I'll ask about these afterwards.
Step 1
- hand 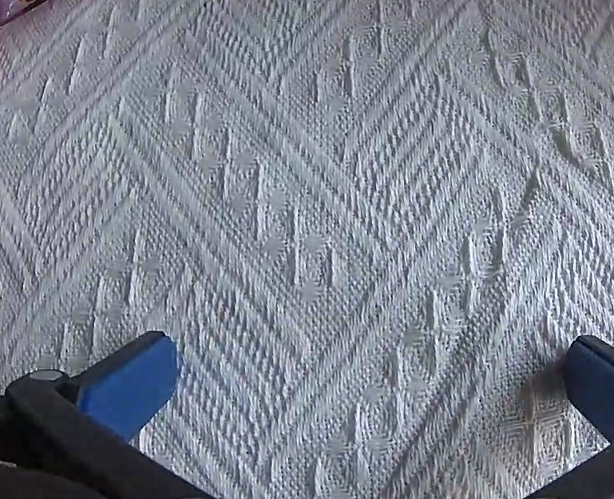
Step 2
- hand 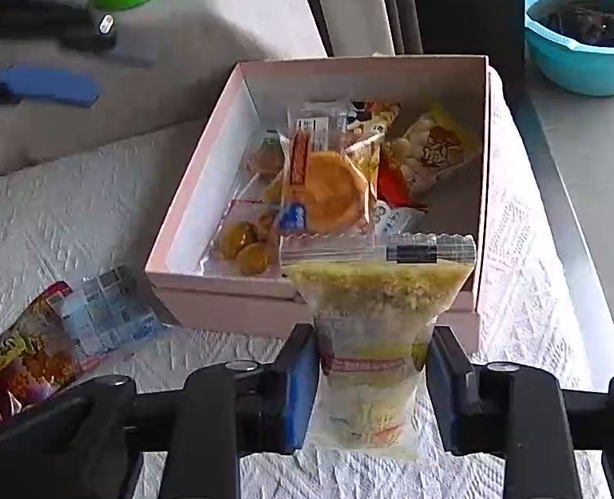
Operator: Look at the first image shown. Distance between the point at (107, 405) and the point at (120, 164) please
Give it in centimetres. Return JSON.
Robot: {"answer_cm": 9.3}
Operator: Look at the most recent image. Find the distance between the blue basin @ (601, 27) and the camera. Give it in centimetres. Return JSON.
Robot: {"answer_cm": 116.0}
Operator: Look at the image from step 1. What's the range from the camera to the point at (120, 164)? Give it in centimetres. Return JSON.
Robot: {"answer_cm": 17.8}
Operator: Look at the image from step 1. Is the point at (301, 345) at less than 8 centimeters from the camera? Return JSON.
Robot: {"answer": false}
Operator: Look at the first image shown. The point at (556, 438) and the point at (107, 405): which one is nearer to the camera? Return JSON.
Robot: {"answer": "point at (107, 405)"}
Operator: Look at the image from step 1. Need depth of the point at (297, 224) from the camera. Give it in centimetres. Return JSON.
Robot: {"answer_cm": 16.7}
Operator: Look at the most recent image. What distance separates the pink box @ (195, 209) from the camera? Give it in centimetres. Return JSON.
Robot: {"answer_cm": 41.5}
